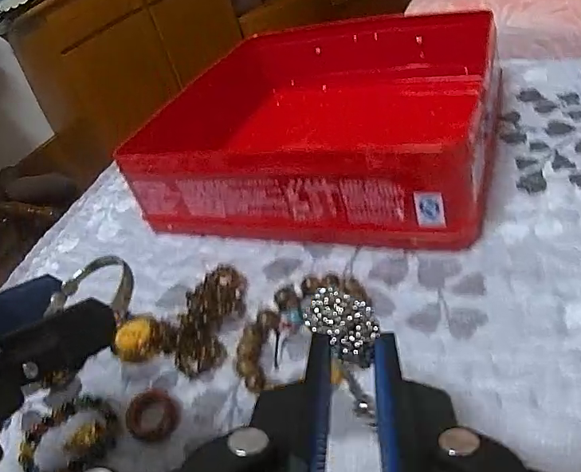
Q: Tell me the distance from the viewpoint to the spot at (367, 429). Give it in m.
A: 0.201 m
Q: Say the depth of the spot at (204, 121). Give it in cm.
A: 42.8 cm
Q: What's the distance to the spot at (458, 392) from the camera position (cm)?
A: 19.9 cm
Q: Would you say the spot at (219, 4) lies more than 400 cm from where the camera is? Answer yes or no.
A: No
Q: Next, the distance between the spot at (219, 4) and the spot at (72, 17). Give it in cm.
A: 64.2 cm
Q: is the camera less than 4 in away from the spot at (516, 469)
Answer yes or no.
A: Yes
